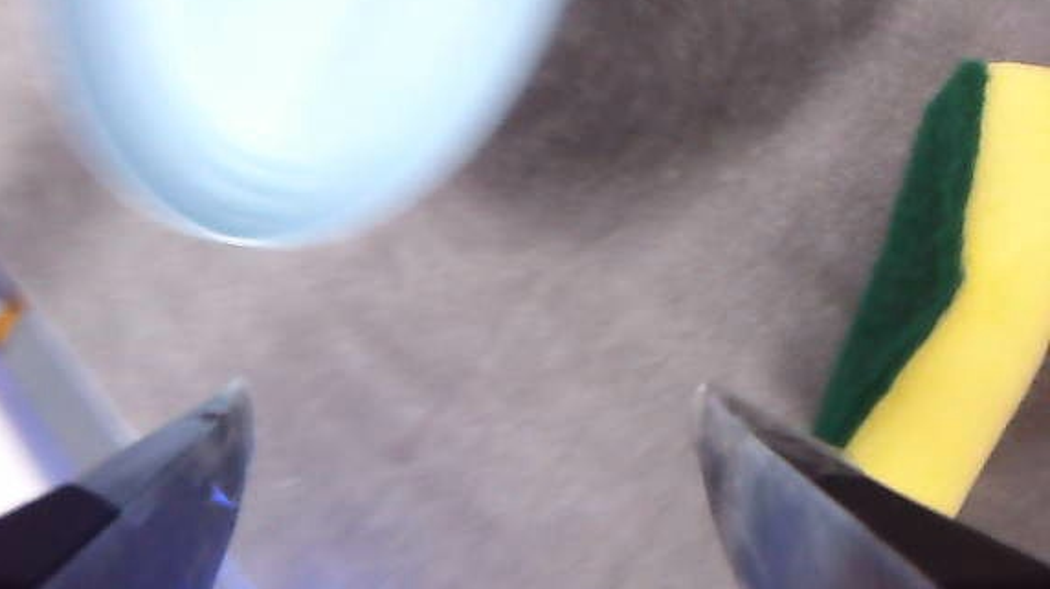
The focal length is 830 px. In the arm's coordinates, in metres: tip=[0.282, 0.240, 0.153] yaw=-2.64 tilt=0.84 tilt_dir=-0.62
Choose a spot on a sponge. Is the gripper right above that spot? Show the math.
Sponge: pixel (951, 307)
Spot straight below the gripper: (677, 486)
Gap right in the image: about 0.075 m
Gap up in the image: about 0.029 m
Image right, in the arm's axes = (cos(yaw), sin(yaw)) = (cos(-2.64), sin(-2.64)) = (-0.877, -0.481)
Image up, in the arm's axes = (-sin(yaw), cos(yaw)) = (0.481, -0.877)
Move = gap right * image right + gap up * image up = 0.075 * (-0.877, -0.481) + 0.029 * (0.481, -0.877) = (-0.052, -0.062) m
Goal = tip + move = (0.282, 0.240) + (-0.052, -0.062) = (0.230, 0.178) m
Distance to move = sqrt((-0.052)^2 + (-0.062)^2) = 0.081 m
Lined up (within 0.02 m)? 0.081 >= 0.02, so no
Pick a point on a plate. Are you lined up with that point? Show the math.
Plate: pixel (316, 13)
Spot straight below the gripper: (677, 486)
Gap right in the image: about -0.071 m
Gap up in the image: about 0.124 m
Image right, in the arm's axes = (cos(yaw), sin(yaw)) = (cos(-2.64), sin(-2.64)) = (-0.877, -0.481)
Image up, in the arm's axes = (-sin(yaw), cos(yaw)) = (0.481, -0.877)
Move = gap right * image right + gap up * image up = -0.071 * (-0.877, -0.481) + 0.124 * (0.481, -0.877) = (0.122, -0.075) m
Goal = tip + move = (0.282, 0.240) + (0.122, -0.075) = (0.404, 0.165) m
Distance to move = sqrt(0.122^2 + (-0.075)^2) = 0.143 m
Lined up (within 0.02 m)? 0.143 >= 0.02, so no
